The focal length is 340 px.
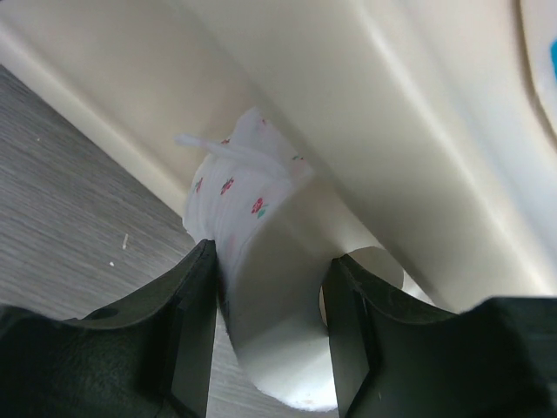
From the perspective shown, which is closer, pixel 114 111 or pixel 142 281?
pixel 114 111

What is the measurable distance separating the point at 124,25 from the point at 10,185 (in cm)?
12.2

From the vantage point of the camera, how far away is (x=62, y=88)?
0.209 m

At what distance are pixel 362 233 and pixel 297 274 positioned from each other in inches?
1.05

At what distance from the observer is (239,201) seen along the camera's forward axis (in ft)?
0.419

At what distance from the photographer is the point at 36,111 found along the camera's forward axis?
217mm

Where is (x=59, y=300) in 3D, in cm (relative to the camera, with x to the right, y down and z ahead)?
(-14.5, 5.9, 22.3)

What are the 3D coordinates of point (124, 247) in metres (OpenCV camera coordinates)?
(-0.111, 0.026, 0.242)

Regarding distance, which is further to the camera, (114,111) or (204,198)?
(114,111)

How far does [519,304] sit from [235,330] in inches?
3.70

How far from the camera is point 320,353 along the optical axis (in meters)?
0.129

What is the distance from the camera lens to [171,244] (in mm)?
258

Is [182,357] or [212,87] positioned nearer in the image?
[182,357]

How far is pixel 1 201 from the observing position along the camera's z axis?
0.684 ft

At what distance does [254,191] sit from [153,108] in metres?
0.137

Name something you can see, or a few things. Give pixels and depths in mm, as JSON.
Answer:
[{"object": "flower-printed paper towel roll", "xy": [260, 252], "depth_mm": 109}]

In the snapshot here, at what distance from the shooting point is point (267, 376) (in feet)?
0.405

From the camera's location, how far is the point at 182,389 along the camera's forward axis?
8.4 centimetres
